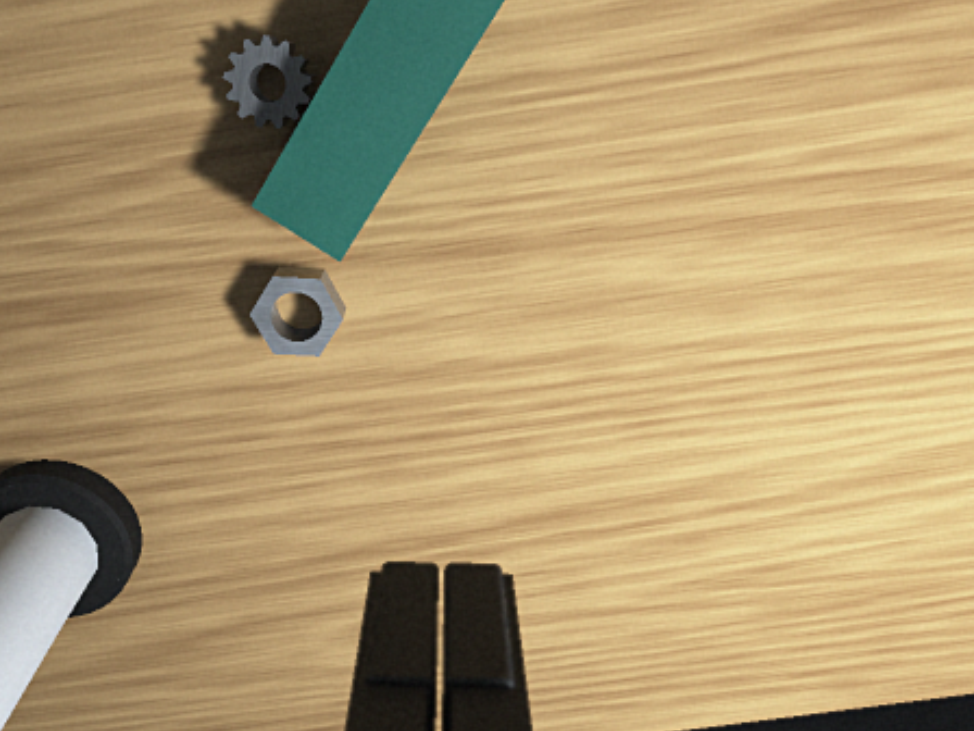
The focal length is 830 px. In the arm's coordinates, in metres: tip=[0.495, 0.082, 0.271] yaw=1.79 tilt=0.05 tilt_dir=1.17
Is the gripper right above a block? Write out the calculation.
Block: at (379, 94)
Going straight down, the gripper lands at: (424, 262)
Offset right in the image: about -0.018 m
Offset up in the image: about 0.080 m
Image right, in the arm's axes = (cos(yaw), sin(yaw)) = (cos(1.79), sin(1.79)) = (-0.217, 0.976)
Image up, in the arm's axes = (-sin(yaw), cos(yaw)) = (-0.976, -0.217)
Move = offset right * image right + offset up * image up = -0.018 * (-0.217, 0.976) + 0.080 * (-0.976, -0.217) = (-0.074, -0.035) m
Target = tip + move = (0.495, 0.082) + (-0.074, -0.035) = (0.421, 0.047) m
Distance to move = sqrt((-0.074)^2 + (-0.035)^2) = 0.082 m
Lined up (within 0.02 m)? 0.082 >= 0.02, so no
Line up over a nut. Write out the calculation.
Nut: at (288, 333)
Going straight down, the gripper lands at: (424, 262)
Offset right in the image: about -0.067 m
Offset up in the image: about -0.032 m
Image right, in the arm's axes = (cos(yaw), sin(yaw)) = (cos(1.79), sin(1.79)) = (-0.217, 0.976)
Image up, in the arm's axes = (-sin(yaw), cos(yaw)) = (-0.976, -0.217)
Move = offset right * image right + offset up * image up = -0.067 * (-0.217, 0.976) + (-0.032) * (-0.976, -0.217) = (0.046, -0.058) m
Target = tip + move = (0.495, 0.082) + (0.046, -0.058) = (0.541, 0.024) m
Distance to move = sqrt(0.046^2 + (-0.058)^2) = 0.074 m
Lined up already (within 0.02 m)? 0.074 >= 0.02, so no
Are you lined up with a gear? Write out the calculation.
Gear: at (251, 88)
Going straight down, the gripper lands at: (424, 262)
Offset right in the image: about -0.075 m
Offset up in the image: about 0.081 m
Image right, in the arm's axes = (cos(yaw), sin(yaw)) = (cos(1.79), sin(1.79)) = (-0.217, 0.976)
Image up, in the arm's axes = (-sin(yaw), cos(yaw)) = (-0.976, -0.217)
Move = offset right * image right + offset up * image up = -0.075 * (-0.217, 0.976) + 0.081 * (-0.976, -0.217) = (-0.063, -0.091) m
Target = tip + move = (0.495, 0.082) + (-0.063, -0.091) = (0.432, -0.009) m
Distance to move = sqrt((-0.063)^2 + (-0.091)^2) = 0.111 m
Lined up (within 0.02 m)? 0.111 >= 0.02, so no
